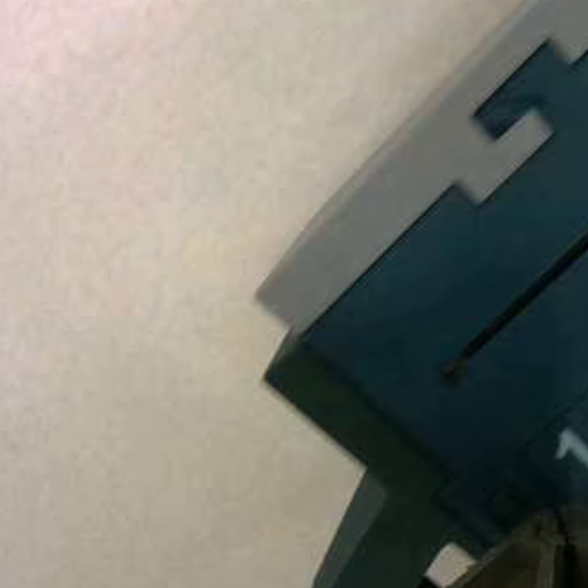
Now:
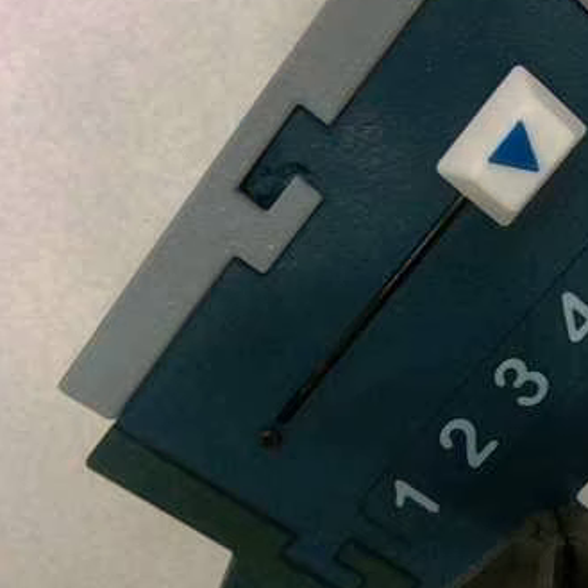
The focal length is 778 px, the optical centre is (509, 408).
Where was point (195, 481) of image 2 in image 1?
[367, 410]
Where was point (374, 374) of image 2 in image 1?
[564, 318]
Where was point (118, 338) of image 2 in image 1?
[325, 253]
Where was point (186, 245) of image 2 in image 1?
[411, 166]
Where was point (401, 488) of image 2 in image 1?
[565, 439]
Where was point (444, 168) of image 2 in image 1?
out of view
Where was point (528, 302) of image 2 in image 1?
out of view
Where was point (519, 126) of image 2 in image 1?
out of view
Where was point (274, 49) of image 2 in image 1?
[436, 18]
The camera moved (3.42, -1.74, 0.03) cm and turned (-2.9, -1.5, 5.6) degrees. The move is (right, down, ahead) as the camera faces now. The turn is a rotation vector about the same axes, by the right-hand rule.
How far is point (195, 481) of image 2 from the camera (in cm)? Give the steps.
Match in image 1: (367, 410)
Lens distortion: small
With the camera's turn undone = (367, 410) rotated by (2.9, 1.5, -5.6) degrees = (387, 384)
Parallax in x = 387 − 195 = 192 px
Pixels from centre = 387 − 509 = -122 px
Depth = (focal length × move right − pixels from centre × move ahead) ÷ parallax = (778 × 3.42 − (-122) × 0.03) ÷ 192 = (2660.76 − (-3.66)) ÷ 192 = 2664.42 ÷ 192 = 13.9 cm
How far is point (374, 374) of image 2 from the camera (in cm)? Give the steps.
Match in image 1: (564, 318)
Lens distortion: small
With the camera's turn undone = (564, 318) rotated by (2.9, 1.5, -5.6) degrees = (574, 272)
Parallax in x = 574 − 374 = 200 px
Pixels from centre = 574 − 509 = 65 px
Depth = (focal length × move right − pixels from centre × move ahead) ÷ parallax = (778 × 3.42 − 65 × 0.03) ÷ 200 = (2660.76 − 1.95) ÷ 200 = 2658.81 ÷ 200 = 13.3 cm
